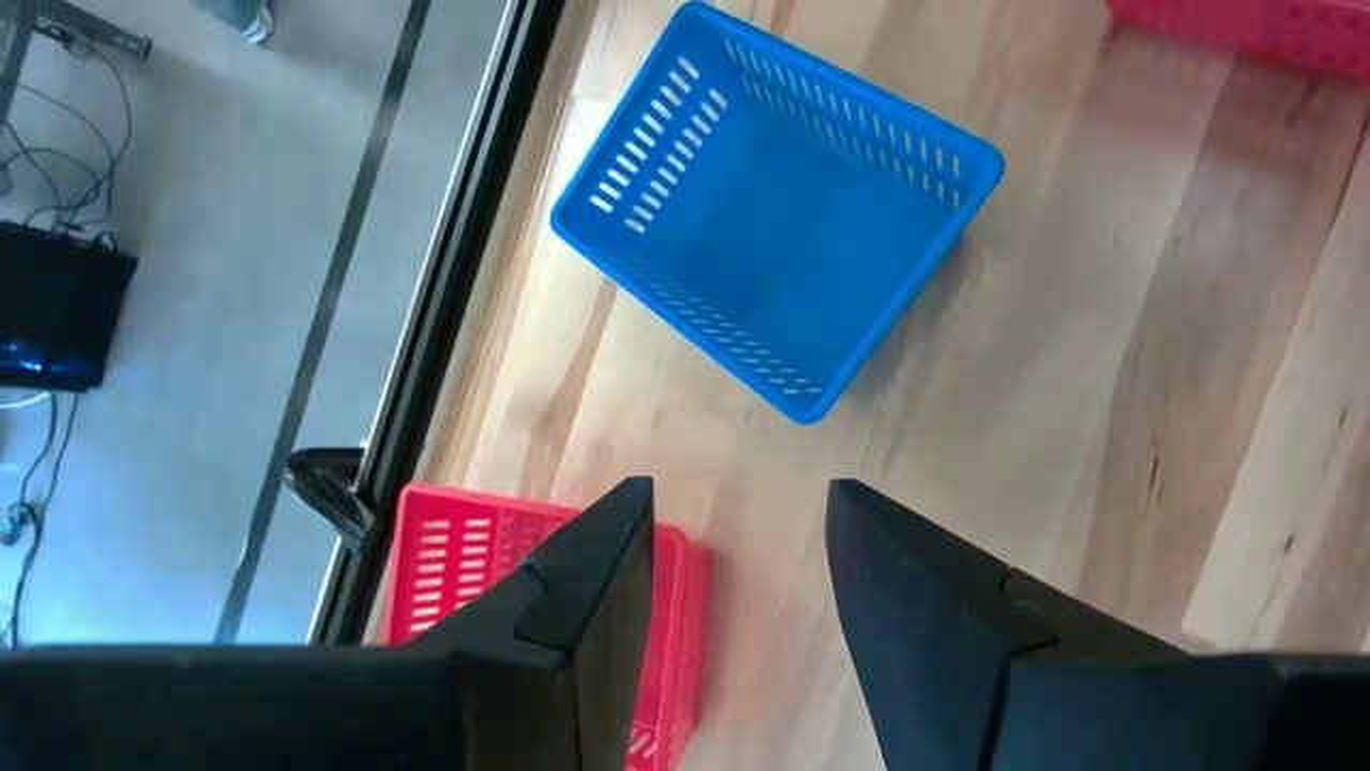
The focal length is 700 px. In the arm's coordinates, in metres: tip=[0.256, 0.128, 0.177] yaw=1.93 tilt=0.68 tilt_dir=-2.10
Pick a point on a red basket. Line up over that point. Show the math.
Red basket: at (474, 536)
Going straight down, the gripper lands at: (934, 505)
Offset right in the picture ~ -0.222 m
Offset up in the picture ~ -0.015 m
Picture right, in the arm's axes = (cos(yaw), sin(yaw)) = (cos(1.93), sin(1.93)) = (-0.352, 0.936)
Picture up, in the arm's axes = (-sin(yaw), cos(yaw)) = (-0.936, -0.352)
Move = offset right * picture right + offset up * picture up = -0.222 * (-0.352, 0.936) + (-0.015) * (-0.936, -0.352) = (0.092, -0.203) m
Goal = tip + move = (0.256, 0.128) + (0.092, -0.203) = (0.348, -0.075) m
Distance to move = sqrt(0.092**2 + (-0.203)**2) = 0.223 m
Lined up to begin with (within 0.02 m)? 0.223 >= 0.02, so no
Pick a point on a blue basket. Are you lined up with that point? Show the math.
Blue basket: at (771, 238)
Going straight down, the gripper lands at: (934, 505)
Offset right in the picture ~ -0.064 m
Offset up in the picture ~ 0.121 m
Picture right, in the arm's axes = (cos(yaw), sin(yaw)) = (cos(1.93), sin(1.93)) = (-0.352, 0.936)
Picture up, in the arm's axes = (-sin(yaw), cos(yaw)) = (-0.936, -0.352)
Move = offset right * picture right + offset up * picture up = -0.064 * (-0.352, 0.936) + 0.121 * (-0.936, -0.352) = (-0.091, -0.102) m
Goal = tip + move = (0.256, 0.128) + (-0.091, -0.102) = (0.165, 0.026) m
Distance to move = sqrt((-0.091)**2 + (-0.102)**2) = 0.137 m
Lined up (within 0.02 m)? 0.137 >= 0.02, so no
